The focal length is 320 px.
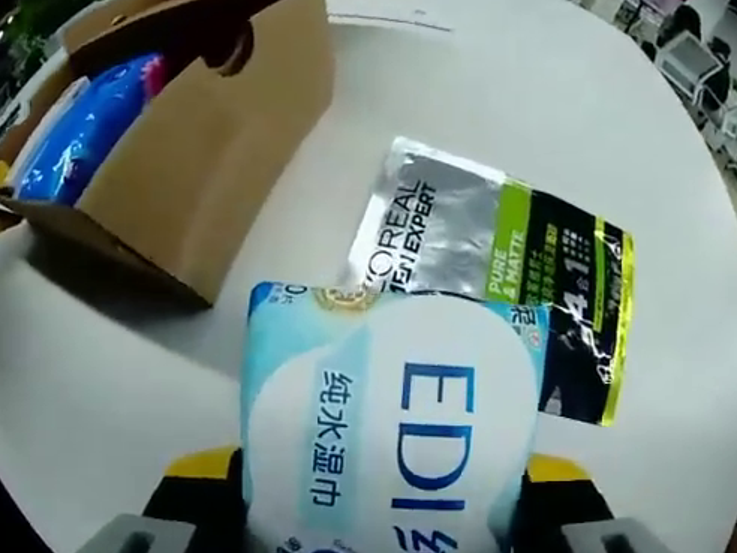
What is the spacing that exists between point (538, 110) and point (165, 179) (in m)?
0.25

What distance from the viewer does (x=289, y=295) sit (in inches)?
3.45

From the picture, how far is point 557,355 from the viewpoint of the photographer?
12.9 cm

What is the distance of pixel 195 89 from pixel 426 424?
12.0 centimetres

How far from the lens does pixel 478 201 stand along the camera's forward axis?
6.11 inches

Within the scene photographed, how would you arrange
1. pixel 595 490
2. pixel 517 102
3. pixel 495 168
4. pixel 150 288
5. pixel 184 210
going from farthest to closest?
pixel 517 102 > pixel 495 168 > pixel 150 288 > pixel 184 210 > pixel 595 490

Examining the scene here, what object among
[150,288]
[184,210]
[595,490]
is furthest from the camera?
[150,288]

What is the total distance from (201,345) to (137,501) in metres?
0.10

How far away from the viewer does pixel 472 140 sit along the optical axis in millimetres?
178

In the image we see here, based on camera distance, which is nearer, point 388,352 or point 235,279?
point 388,352

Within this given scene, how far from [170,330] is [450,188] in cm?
16.2

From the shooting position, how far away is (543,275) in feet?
0.47

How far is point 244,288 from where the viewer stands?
5.61 inches

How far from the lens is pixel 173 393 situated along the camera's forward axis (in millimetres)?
124

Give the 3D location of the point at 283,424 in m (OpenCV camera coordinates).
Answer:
(-0.020, 0.035, 0.068)

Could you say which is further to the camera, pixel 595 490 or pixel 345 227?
pixel 345 227

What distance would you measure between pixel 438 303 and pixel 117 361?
0.550 ft

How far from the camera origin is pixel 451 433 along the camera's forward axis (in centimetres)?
6.5

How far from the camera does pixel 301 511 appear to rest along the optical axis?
0.06 metres

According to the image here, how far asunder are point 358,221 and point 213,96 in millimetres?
91

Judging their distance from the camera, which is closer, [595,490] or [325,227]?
[595,490]

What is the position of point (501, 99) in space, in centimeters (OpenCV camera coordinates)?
(10.0, -13.8, 19.8)

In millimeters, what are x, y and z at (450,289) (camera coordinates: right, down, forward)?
(37, 6, 140)
